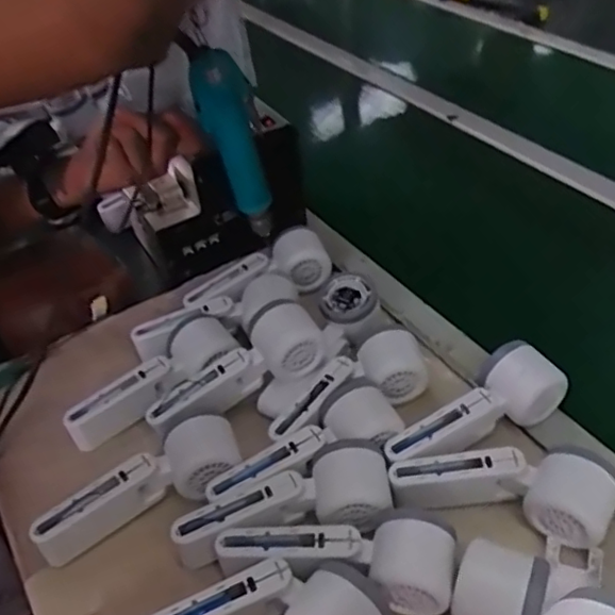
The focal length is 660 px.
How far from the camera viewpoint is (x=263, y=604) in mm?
441

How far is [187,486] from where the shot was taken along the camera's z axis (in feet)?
1.701

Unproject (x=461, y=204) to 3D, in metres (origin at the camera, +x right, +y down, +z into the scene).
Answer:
(0.228, -0.152, 0.973)

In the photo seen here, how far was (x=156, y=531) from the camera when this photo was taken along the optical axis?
1.684 ft

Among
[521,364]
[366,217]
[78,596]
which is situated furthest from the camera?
[366,217]

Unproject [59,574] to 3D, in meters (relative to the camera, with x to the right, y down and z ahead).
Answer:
(-0.186, 0.199, 0.492)

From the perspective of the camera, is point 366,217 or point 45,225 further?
point 366,217

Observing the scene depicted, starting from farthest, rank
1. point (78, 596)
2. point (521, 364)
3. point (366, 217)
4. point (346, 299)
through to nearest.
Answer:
1. point (366, 217)
2. point (346, 299)
3. point (521, 364)
4. point (78, 596)

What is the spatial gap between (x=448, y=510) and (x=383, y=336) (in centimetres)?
15.5

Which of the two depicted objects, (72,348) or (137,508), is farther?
(72,348)

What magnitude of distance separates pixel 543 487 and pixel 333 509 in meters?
0.156

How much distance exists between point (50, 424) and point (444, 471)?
334mm

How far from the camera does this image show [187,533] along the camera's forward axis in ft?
1.546

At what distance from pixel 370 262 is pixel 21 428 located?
0.405 m

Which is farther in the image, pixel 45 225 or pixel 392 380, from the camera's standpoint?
pixel 45 225

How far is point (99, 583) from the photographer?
0.491 meters

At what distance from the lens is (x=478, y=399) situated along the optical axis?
0.541 meters

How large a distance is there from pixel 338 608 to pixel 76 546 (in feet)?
0.678

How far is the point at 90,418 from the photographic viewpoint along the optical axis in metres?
0.558

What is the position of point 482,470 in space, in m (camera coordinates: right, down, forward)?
(0.133, 0.124, 0.498)

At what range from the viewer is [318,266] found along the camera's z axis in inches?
26.87

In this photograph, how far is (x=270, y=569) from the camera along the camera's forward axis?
451 mm

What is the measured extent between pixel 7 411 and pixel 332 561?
0.303m
